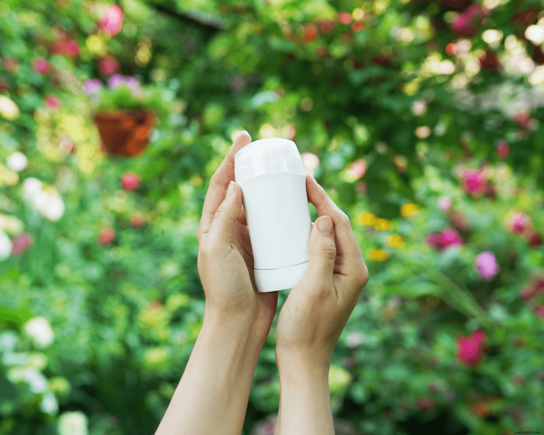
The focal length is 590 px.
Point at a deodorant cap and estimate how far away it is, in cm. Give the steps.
Location: (267, 158)
Endpoints: (234, 164), (299, 154)
Size in pixels = sqrt((299 - 234)**2 + (164 - 154)**2) = 66 px
True size ~ 5.4 cm
Depth = focal length * true size / size in pixels = 590 * 5.4 / 66 = 48.3 cm
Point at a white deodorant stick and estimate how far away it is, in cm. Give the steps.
Location: (274, 210)
Endpoints: (267, 138), (283, 288)
Size in pixels = sqrt((283 - 267)**2 + (288 - 138)**2) = 151 px
True size ~ 12.5 cm
Depth = focal length * true size / size in pixels = 590 * 12.5 / 151 = 48.8 cm
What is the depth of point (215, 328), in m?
0.509
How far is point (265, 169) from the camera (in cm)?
48.2
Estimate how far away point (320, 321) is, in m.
0.491
